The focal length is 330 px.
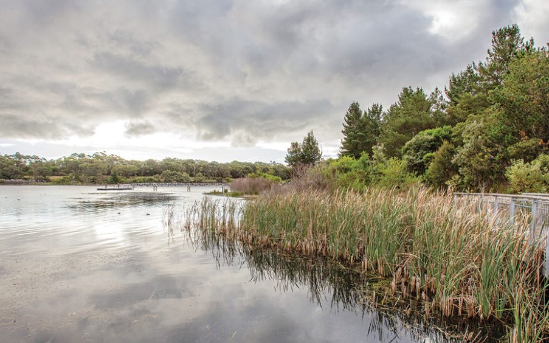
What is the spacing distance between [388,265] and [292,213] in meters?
3.90

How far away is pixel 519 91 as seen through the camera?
14100mm

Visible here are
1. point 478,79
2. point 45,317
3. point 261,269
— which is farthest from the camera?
point 478,79

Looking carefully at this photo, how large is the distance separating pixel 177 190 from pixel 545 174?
59.2 metres

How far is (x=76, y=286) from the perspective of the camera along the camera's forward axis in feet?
22.3

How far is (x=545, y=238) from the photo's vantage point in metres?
5.61

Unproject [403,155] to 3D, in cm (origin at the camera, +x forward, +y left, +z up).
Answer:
(2189, -880, 98)

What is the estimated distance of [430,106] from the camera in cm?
3509

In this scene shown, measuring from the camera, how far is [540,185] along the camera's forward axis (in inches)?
457

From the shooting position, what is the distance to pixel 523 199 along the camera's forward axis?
22.7ft

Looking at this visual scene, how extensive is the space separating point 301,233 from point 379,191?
261 cm

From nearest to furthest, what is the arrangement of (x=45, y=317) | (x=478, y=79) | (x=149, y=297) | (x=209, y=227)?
(x=45, y=317), (x=149, y=297), (x=209, y=227), (x=478, y=79)

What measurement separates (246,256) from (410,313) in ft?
17.9

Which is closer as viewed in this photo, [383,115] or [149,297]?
[149,297]

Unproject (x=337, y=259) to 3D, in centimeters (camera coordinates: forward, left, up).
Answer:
(833, -165, -232)

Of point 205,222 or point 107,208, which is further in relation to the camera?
point 107,208

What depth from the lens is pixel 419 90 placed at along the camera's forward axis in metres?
32.0

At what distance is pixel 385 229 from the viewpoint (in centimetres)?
702

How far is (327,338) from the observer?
14.5ft

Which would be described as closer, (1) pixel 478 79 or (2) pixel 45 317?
(2) pixel 45 317

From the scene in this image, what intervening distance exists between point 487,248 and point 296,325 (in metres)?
3.19

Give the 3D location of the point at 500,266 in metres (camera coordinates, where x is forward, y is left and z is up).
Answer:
(4.65, -3.41, -1.44)

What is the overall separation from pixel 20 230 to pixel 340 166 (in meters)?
17.1
